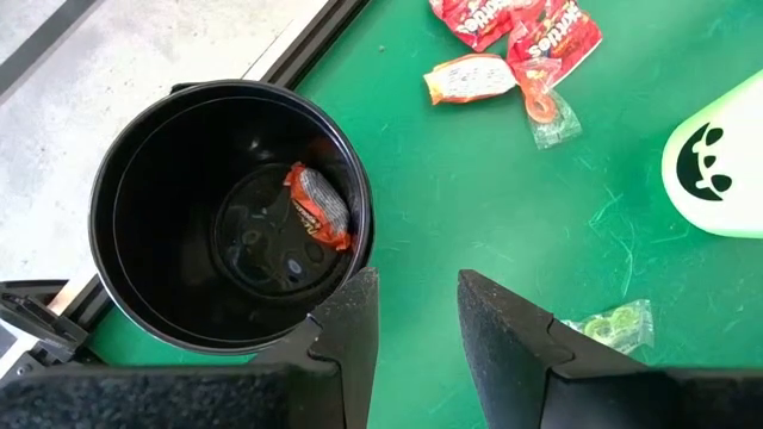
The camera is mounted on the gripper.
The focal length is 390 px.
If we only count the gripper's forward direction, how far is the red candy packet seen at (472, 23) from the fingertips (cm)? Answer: Looks like 27.1 cm.
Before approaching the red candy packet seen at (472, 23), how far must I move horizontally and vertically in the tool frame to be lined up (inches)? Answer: Move 2.5 in to the right and 4.0 in up.
